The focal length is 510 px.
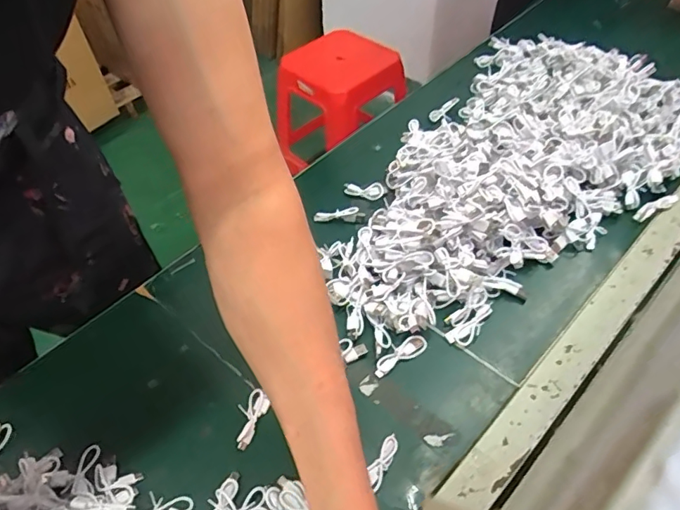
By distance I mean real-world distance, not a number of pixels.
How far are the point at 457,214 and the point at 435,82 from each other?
0.439 m

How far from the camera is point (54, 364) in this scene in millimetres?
570

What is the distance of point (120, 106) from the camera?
2079 mm

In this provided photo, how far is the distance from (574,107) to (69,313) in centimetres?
74.2

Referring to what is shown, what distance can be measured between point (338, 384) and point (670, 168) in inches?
22.64

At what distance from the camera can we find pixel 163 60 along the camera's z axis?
0.281 meters

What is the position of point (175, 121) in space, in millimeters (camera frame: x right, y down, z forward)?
(-99, -80, 307)

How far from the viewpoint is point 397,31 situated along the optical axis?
192.1 centimetres

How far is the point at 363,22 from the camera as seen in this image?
79.59 inches

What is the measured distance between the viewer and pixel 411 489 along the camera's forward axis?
449 mm

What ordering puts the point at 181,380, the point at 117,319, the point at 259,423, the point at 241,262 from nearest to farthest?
the point at 241,262, the point at 259,423, the point at 181,380, the point at 117,319

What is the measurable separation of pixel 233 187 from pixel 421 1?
1.698 m

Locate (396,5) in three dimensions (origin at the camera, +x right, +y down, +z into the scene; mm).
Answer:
(200, -899, 1899)

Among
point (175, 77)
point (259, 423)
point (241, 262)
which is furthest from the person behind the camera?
point (259, 423)

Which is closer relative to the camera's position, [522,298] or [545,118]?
[522,298]

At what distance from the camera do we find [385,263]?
1.881 ft

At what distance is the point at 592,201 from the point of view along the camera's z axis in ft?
2.162

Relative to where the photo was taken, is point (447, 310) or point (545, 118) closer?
point (447, 310)

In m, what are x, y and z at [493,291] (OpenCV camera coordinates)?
(0.170, 0.041, 0.579)

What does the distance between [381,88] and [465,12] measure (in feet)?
1.339

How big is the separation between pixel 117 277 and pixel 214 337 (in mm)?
201

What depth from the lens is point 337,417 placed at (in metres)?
0.327

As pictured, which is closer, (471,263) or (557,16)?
(471,263)
